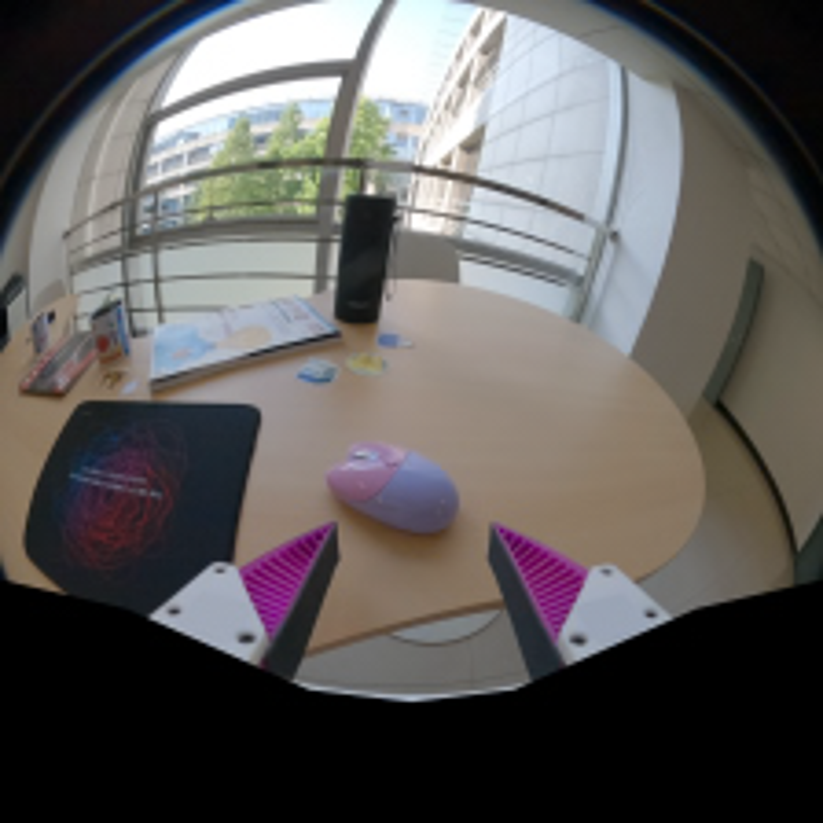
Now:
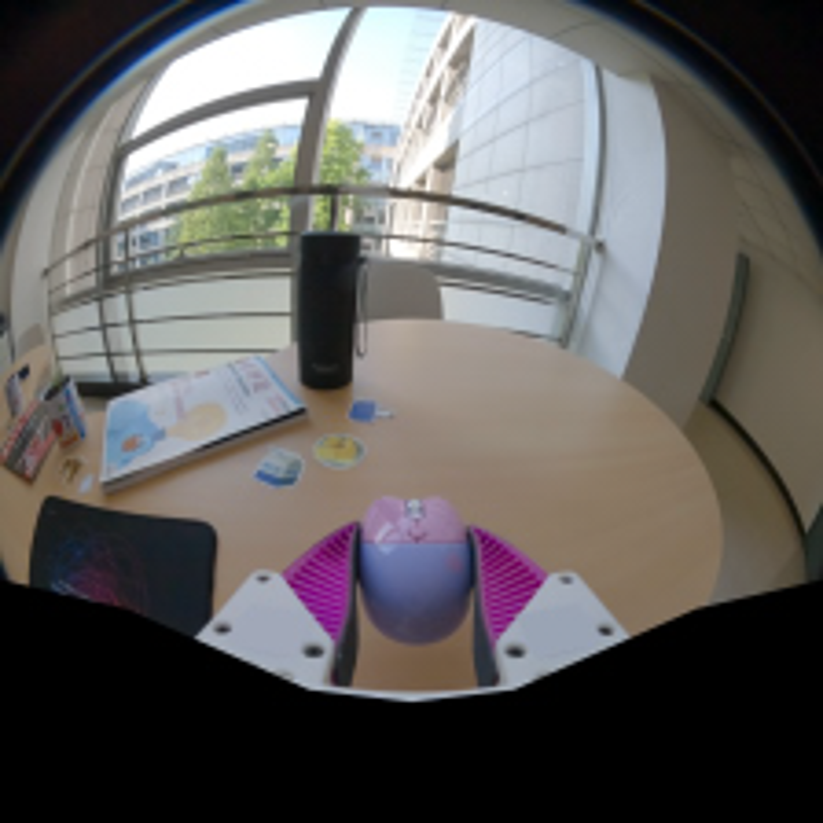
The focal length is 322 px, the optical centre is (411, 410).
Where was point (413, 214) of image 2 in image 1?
[436, 192]
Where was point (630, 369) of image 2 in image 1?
[636, 349]
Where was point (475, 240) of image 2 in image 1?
[497, 220]
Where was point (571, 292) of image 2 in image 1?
[584, 276]
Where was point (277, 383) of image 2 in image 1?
[315, 315]
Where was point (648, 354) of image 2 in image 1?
[654, 341]
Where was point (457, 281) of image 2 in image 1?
[476, 256]
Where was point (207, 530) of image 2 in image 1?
[252, 412]
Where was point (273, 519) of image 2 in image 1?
[312, 405]
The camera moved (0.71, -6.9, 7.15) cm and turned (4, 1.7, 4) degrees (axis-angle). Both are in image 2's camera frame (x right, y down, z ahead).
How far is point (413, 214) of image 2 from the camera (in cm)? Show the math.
Same point in image 1: (436, 192)
Lens distortion: too large to triangulate
Estimated depth ≈ 133.4 cm
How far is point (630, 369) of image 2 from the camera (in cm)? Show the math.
Same point in image 1: (636, 349)
Lens distortion: too large to triangulate
Estimated depth ≈ 127.7 cm
